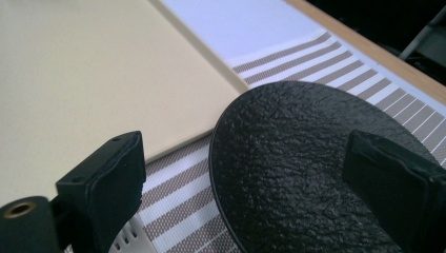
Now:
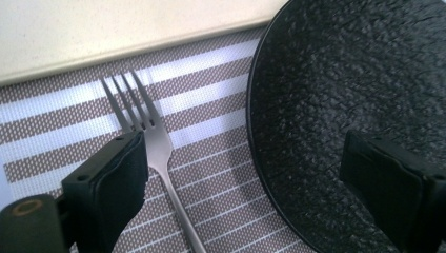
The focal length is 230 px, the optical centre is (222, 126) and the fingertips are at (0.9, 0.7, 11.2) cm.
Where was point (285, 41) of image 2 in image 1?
[230, 137]
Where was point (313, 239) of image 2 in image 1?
out of view
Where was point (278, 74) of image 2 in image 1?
[233, 161]
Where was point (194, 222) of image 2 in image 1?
out of view
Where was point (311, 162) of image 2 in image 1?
[290, 227]
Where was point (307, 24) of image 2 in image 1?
[243, 122]
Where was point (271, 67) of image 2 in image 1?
[226, 158]
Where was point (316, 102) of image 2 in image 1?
[273, 175]
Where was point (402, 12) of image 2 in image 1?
[306, 98]
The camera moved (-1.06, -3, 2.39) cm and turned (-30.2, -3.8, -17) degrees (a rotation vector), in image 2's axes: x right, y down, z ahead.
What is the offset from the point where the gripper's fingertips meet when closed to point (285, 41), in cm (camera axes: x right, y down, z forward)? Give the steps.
In image 1: (230, 137)
Lens distortion: small
Without the rotation = (230, 137) rotated by (30.2, 3.8, 17) degrees = (263, 13)
Disparity in y = 13 - 41 = -28 px
Pixels from centre = 13 - 126 = -113 px
Depth = (focal length · move down - pixels from centre · move ahead) / disparity = (230 · (-3) - (-113) · 2.39) / (-28) = (-690 - (-270.07)) / (-28) = -419.93 / (-28) = 15.0 cm
Right of the camera = (x - centre x) · depth / focal length = (285 - 222) · 15.0 / 230 = 4.1 cm
Down from the camera = (y - centre y) · depth / focal length = (41 - 126) · 15.0 / 230 = -5.5 cm
Offset = (right, down, depth) - fingertips = (4.1, -5.5, 15.0) - (0.9, 0.7, 11.2) = (3.2, -6.2, 3.8) cm
Would the fingertips close on that exact spot? no
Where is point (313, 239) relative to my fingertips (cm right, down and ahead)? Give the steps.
In image 1: out of view, so can't triangulate
Depth ≈ 14.0 cm
Right of the camera = (x - centre x) · depth / focal length = (313 - 222) · 14.0 / 230 = 5.5 cm
Down from the camera = (y - centre y) · depth / focal length = (239 - 126) · 14.0 / 230 = 6.9 cm
Offset = (right, down, depth) - fingertips = (5.5, 6.9, 14.0) - (0.9, 0.7, 11.2) = (4.6, 6.2, 2.8) cm
Would the fingertips close on that exact spot? no
